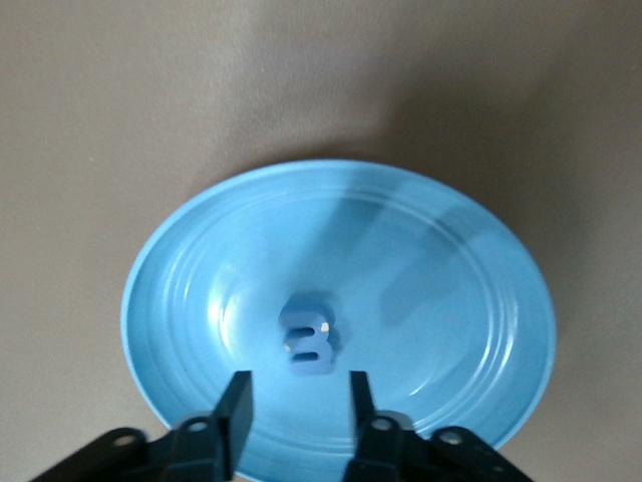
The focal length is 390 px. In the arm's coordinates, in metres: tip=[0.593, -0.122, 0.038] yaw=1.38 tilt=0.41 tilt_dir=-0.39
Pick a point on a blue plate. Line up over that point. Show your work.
Blue plate: at (162, 252)
Spot straight below the gripper: (308, 340)
Gap right in the picture ~ -0.063 m
Gap up in the picture ~ 0.051 m
Picture right, in the arm's axes = (cos(yaw), sin(yaw)) = (cos(1.38), sin(1.38)) = (0.190, 0.982)
Picture up, in the arm's axes = (-sin(yaw), cos(yaw)) = (-0.982, 0.190)
Move = gap right * picture right + gap up * picture up = -0.063 * (0.190, 0.982) + 0.051 * (-0.982, 0.190) = (-0.062, -0.052) m
Target = tip + move = (0.593, -0.122) + (-0.062, -0.052) = (0.531, -0.174) m
Length of the move = sqrt((-0.062)**2 + (-0.052)**2) = 0.081 m
Lined up already (within 0.02 m)? 0.081 >= 0.02, so no
